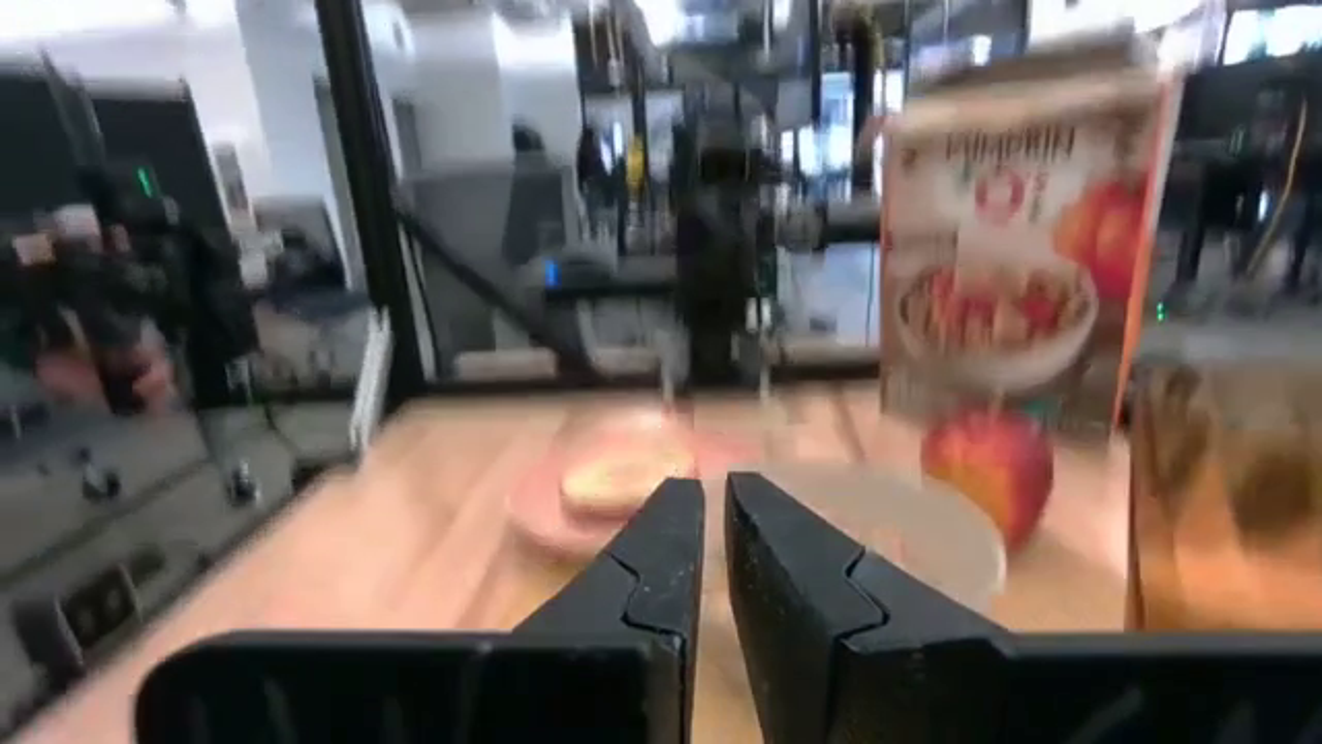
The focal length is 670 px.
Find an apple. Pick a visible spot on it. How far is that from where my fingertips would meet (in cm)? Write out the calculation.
Where the fingertips would meet: at (721, 491), depth: about 10.9 cm
Apple: at (988, 445), depth: about 40.0 cm
Forward = object depth - fingertip depth = 40.0 - 10.9 = 29.1 cm
Right of the fingertips: about 19.0 cm
Down from the fingertips: about 2.2 cm
Distance = sqrt(forward^2 + right^2 + down^2) = sqrt(29.1^2 + 19.0^2 + 2.2^2) = 34.8 cm
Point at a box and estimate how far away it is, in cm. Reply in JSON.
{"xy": [1242, 592], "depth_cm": 22.3}
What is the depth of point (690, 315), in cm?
74.2
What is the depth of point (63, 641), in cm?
35.5
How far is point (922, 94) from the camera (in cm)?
58.6
